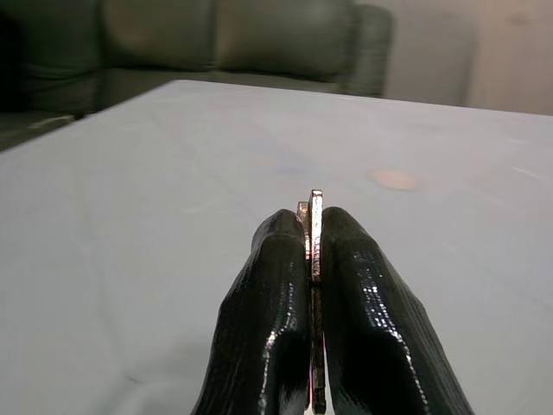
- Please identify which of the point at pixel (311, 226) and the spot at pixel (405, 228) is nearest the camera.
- Measured from the camera, the closer of the point at pixel (311, 226) and the spot at pixel (405, 228) is the point at pixel (311, 226).
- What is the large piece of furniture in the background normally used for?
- It is normally used for sitting and relaxing.
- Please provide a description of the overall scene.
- Two dark gripper fingers are pressed together around thin, copper-coloured pieces seen edge-on. Beyond them is a broad, pale surface with a faint pinkish round spot on it. A dark, cushioned sofa stands blurred in the background against a light wall.
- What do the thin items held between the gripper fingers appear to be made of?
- Copper-coloured metal.
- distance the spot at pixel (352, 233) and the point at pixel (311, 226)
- A string stretched from the spot at pixel (352, 233) to the point at pixel (311, 226) would measure 0.6 in.
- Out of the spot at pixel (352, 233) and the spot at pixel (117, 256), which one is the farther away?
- Of the spot at pixel (352, 233) and the spot at pixel (117, 256), the more remote from the camera is the spot at pixel (117, 256).
